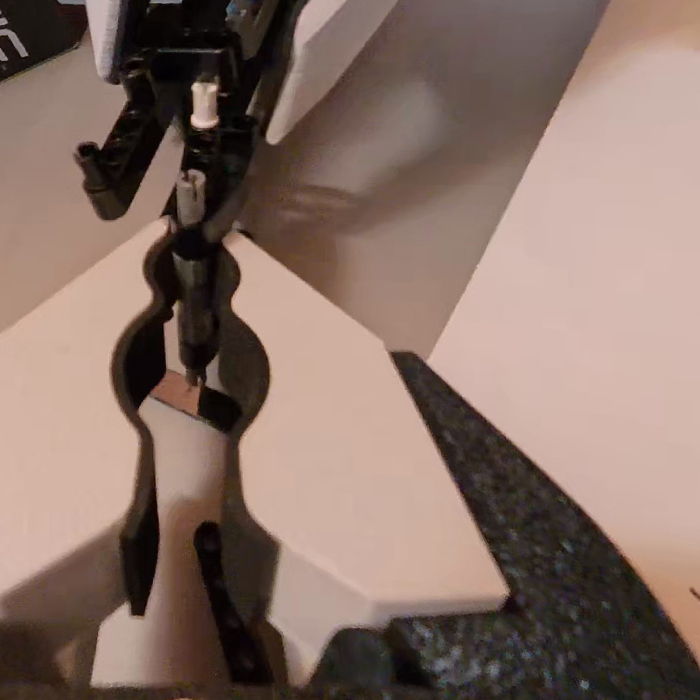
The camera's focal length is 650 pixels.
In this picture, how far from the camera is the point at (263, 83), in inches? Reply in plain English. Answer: About 5.7 inches from the camera.
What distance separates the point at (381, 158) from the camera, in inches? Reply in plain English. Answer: I'd say 7.3 inches.
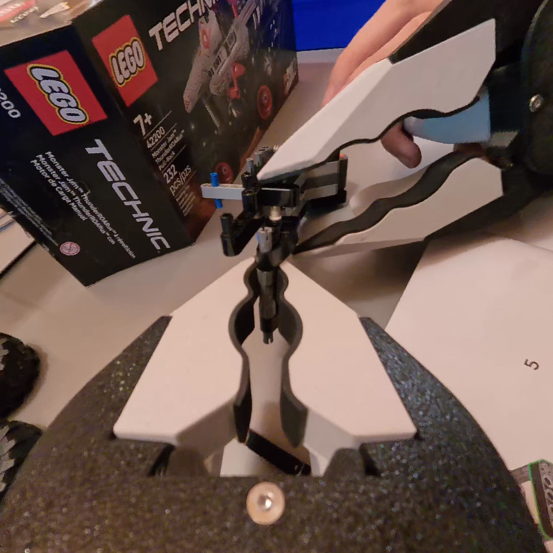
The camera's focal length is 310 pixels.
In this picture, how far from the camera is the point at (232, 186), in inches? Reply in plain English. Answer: About 5.9 inches from the camera.
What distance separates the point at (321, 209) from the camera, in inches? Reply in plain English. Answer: I'd say 9.5 inches.
